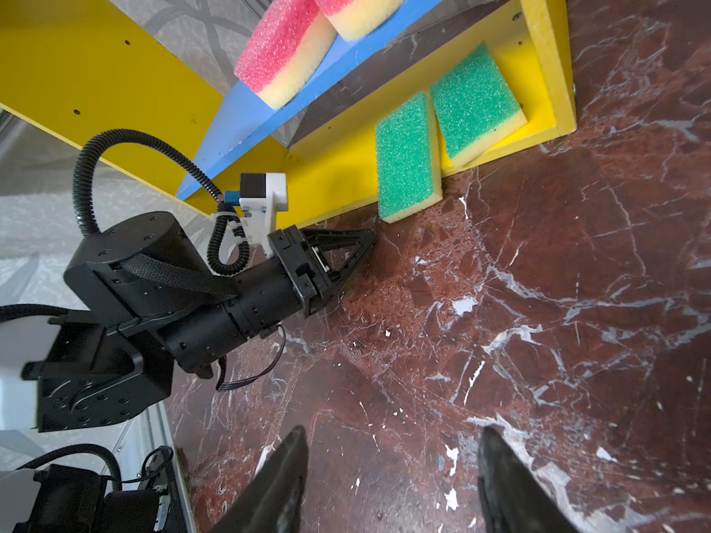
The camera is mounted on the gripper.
Question: Check: the blue board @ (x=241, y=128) lies to the left of the end effector?
Answer: Yes

Question: My fingers vs the pink smiley sponge @ (x=294, y=36): how far apart, left to right? Use m. A rough figure will do.
Answer: 0.07 m to the left

Question: In gripper-forward terms, how far away is the blue board from the tips? Use m. A rough figure will do.
Answer: About 0.32 m

